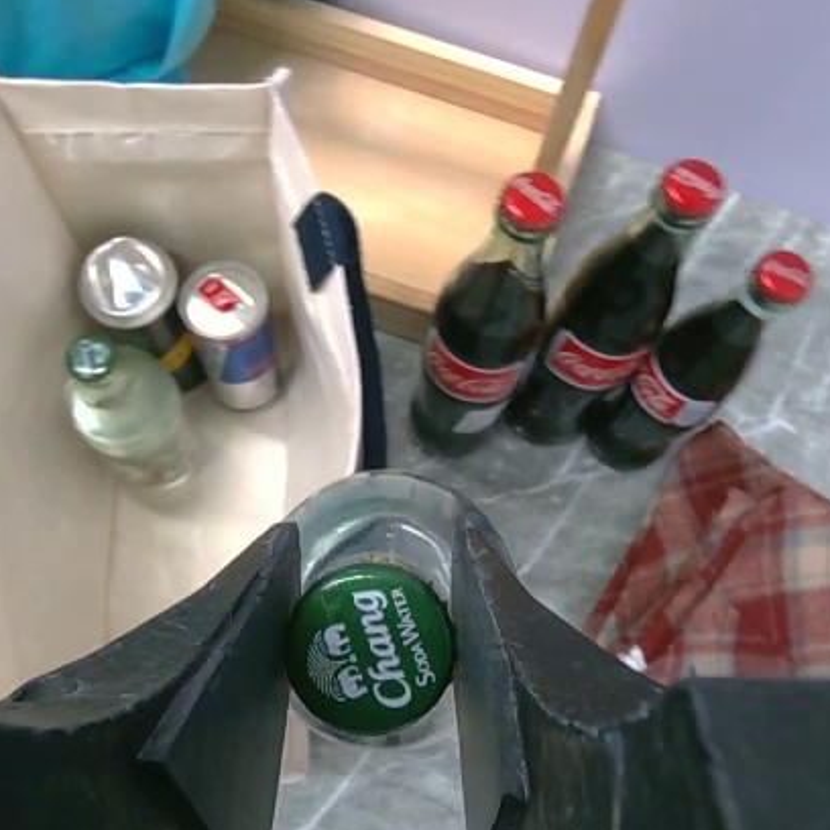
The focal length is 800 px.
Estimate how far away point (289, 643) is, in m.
0.127
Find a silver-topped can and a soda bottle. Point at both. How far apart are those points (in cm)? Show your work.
Silver-topped can: at (226, 295), depth ≈ 47.6 cm
Soda bottle: at (615, 306), depth ≈ 41.2 cm
Offset across the image ≈ 21.5 cm
Depth offset = 47.6 − 41.2 = 6.4 cm
Distance = √(offset across the image² + depth offset²) = √(21.5² + 6.4²) = 22.4 cm
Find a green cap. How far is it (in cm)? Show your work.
Pixel: (371, 637)
Opposite edges: (342, 568), (396, 730)
Apparent size = √((396 − 342)² + (730 − 568)²) = 171 px
Physical size ≈ 2.7 cm
Depth = focal length × physical size ÷ apparent size = 800 × 2.7 ÷ 171 = 12.6 cm
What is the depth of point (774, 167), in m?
0.651
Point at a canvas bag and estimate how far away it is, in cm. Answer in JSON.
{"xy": [9, 560], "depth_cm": 40.8}
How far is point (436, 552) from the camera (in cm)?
14.9
